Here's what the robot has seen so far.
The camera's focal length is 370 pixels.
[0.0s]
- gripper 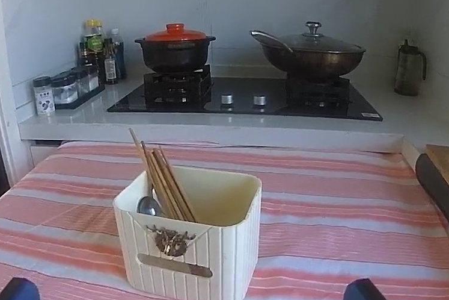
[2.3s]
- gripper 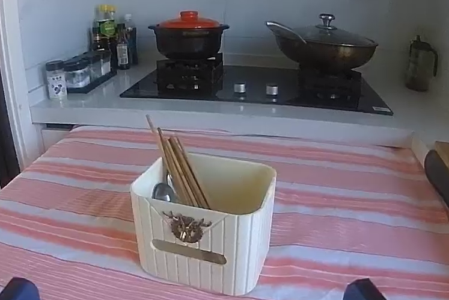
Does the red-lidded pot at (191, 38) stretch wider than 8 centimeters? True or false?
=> true
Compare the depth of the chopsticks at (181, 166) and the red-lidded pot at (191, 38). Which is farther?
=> red-lidded pot
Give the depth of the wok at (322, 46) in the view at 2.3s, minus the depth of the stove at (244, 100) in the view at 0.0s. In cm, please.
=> -14.8
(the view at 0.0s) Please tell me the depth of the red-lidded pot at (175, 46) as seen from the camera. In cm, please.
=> 103.4
